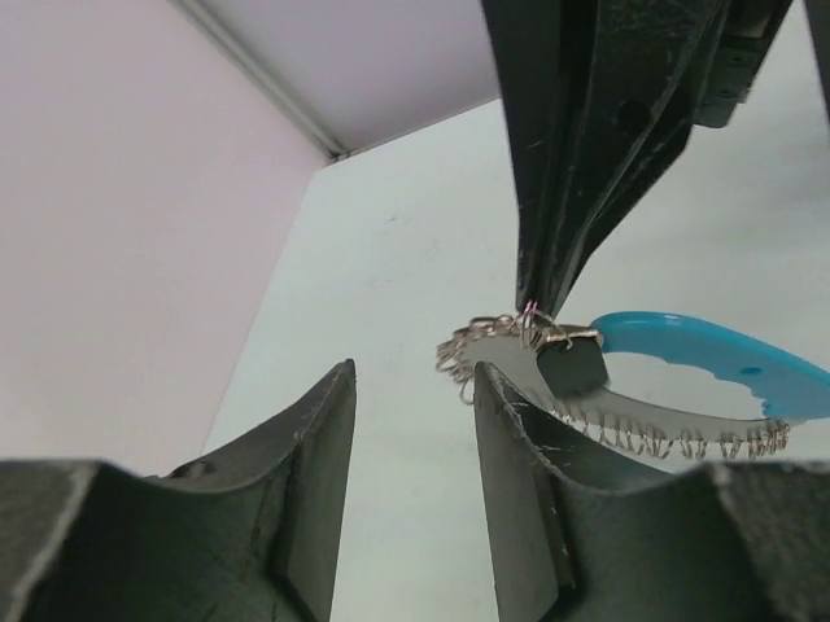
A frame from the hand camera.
In this image, is the bright blue curved strap less than 34 cm from the tips of the fingers? Answer yes or no. yes
how far from the black tag are the gripper tips right now
[centimetres] 6.9 cm
